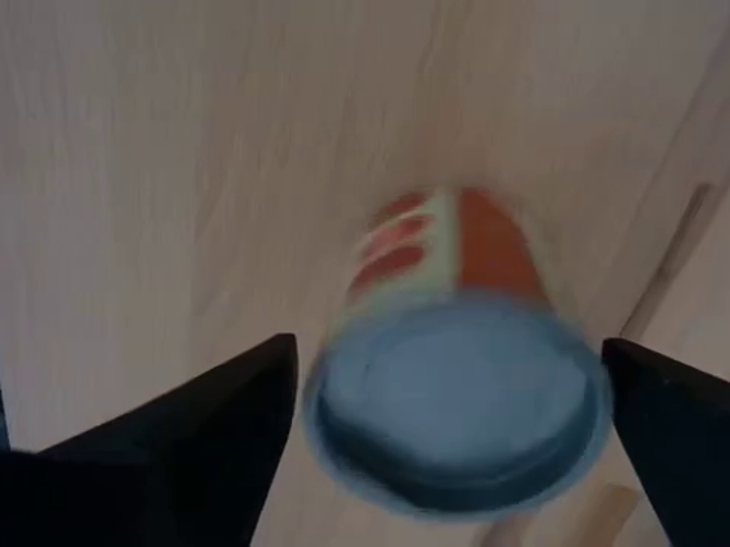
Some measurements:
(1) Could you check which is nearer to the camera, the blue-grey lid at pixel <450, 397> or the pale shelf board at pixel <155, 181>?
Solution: blue-grey lid
